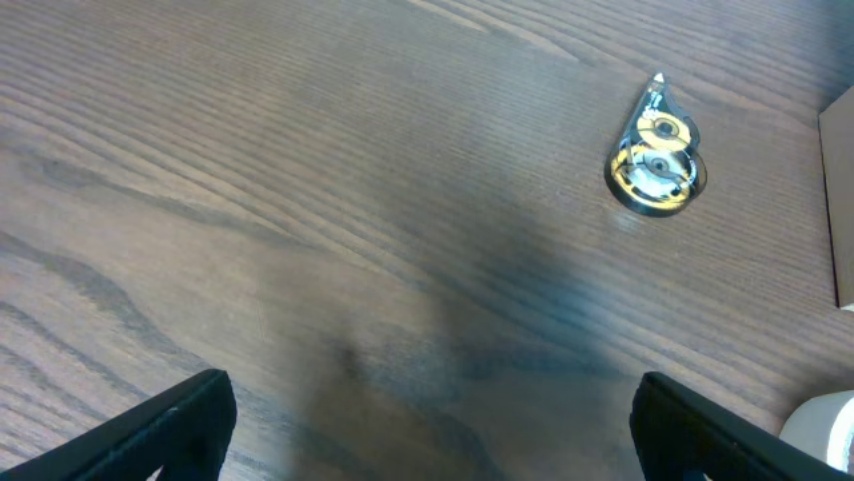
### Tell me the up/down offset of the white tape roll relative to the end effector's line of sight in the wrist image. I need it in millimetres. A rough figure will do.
Down 57 mm

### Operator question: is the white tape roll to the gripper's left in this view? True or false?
False

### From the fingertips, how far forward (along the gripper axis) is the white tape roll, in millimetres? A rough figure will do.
About 38 mm

